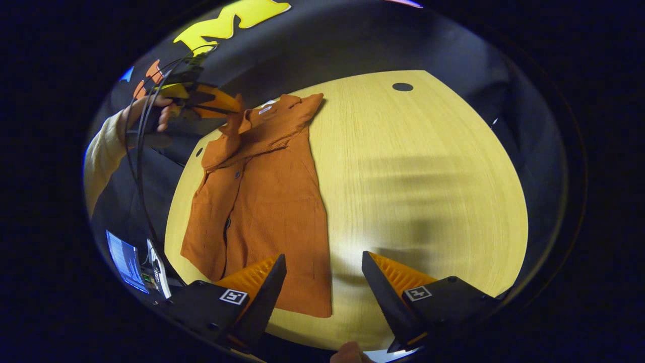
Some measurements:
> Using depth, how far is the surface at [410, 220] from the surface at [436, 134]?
6.8 inches.
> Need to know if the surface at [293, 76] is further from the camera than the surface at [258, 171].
Yes.
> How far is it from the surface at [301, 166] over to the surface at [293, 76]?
15.2 inches.
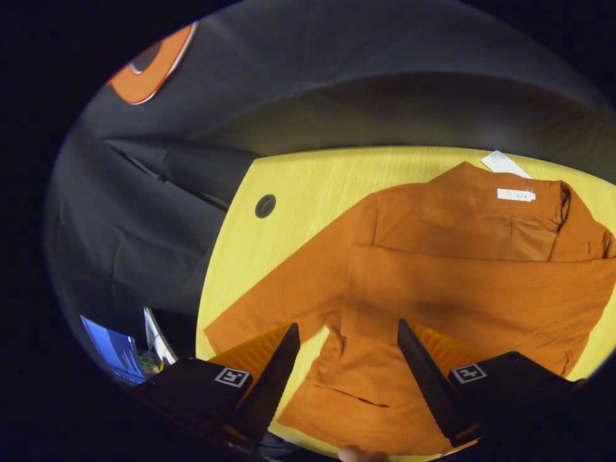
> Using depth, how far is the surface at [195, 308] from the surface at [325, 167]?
39.4 inches.
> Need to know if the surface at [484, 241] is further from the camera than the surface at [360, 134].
No.
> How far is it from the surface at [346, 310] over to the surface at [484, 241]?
7.7 inches.
